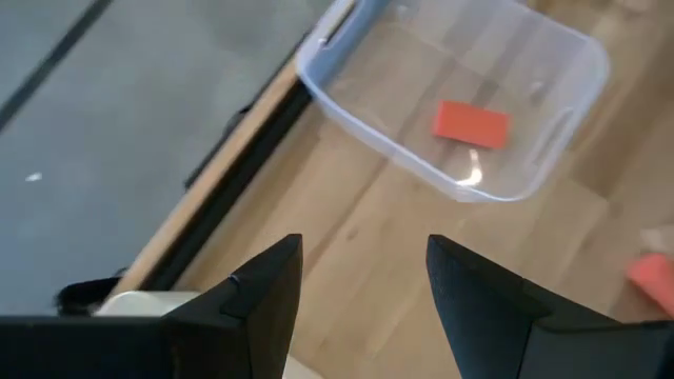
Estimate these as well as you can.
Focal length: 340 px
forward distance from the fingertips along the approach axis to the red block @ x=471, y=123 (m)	0.211
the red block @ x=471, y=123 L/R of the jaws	right
